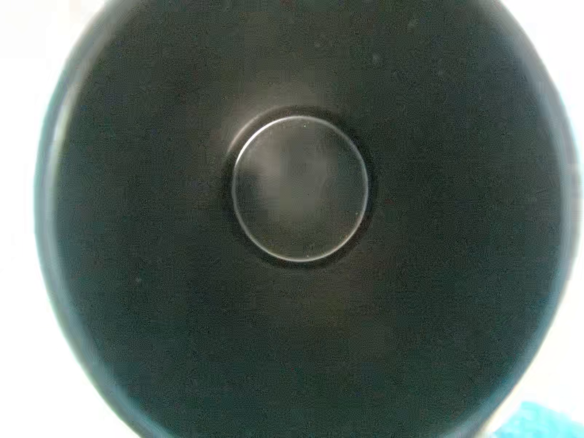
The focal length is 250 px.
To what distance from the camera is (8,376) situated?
0.198 metres

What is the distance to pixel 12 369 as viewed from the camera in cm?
19.7

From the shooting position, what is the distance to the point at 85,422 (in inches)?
7.82

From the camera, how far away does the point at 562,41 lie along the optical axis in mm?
155

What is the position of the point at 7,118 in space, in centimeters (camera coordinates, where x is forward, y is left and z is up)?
(17.8, 20.9, 6.9)

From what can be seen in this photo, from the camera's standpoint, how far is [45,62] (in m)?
0.173

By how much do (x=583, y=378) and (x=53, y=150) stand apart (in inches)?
12.17

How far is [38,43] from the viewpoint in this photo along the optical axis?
0.562 ft

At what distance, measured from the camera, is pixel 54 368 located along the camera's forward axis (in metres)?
0.195

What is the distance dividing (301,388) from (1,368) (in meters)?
0.266

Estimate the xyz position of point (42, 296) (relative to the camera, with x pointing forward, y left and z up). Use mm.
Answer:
(191, 188, -54)

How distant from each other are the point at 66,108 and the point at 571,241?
117mm

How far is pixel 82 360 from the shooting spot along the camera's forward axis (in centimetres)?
5.3

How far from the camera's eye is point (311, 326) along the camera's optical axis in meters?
0.095

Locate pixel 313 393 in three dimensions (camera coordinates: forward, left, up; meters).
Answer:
(0.067, -0.006, -0.042)
